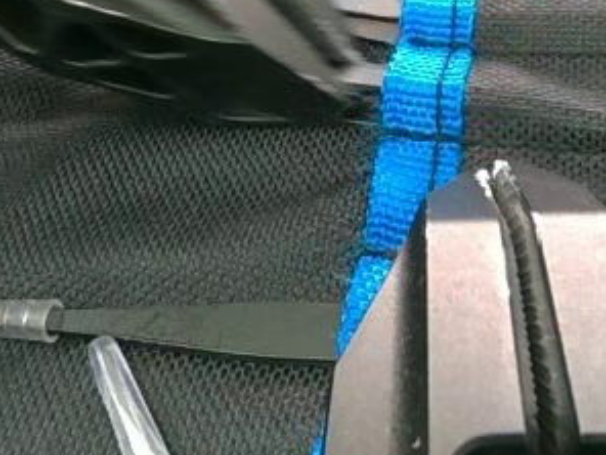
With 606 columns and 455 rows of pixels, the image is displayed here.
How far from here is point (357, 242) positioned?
0.373 feet

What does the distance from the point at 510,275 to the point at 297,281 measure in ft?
0.161

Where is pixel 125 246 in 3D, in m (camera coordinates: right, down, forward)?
(-0.025, 0.003, 0.123)

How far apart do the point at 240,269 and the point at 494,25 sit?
0.053 meters

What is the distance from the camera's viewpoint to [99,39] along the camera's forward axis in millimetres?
114

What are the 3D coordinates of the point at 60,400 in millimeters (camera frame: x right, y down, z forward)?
(-31, 22, 113)

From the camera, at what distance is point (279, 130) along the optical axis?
0.124 metres

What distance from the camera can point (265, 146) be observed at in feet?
0.405

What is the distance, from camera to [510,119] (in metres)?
0.112

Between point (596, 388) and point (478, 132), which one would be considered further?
point (478, 132)

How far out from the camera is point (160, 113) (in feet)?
0.431

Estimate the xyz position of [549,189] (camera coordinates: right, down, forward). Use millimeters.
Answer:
(25, -4, 79)

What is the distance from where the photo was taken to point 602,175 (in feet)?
0.354

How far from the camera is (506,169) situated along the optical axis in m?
0.085

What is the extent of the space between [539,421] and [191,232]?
0.072 metres

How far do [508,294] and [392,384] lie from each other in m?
0.012

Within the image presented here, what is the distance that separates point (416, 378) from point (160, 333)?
0.058m

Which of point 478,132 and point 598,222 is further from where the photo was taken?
point 478,132

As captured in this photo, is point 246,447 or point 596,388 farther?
point 246,447

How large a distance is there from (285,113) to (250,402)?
42mm

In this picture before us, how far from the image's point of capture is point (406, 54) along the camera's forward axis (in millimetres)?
122
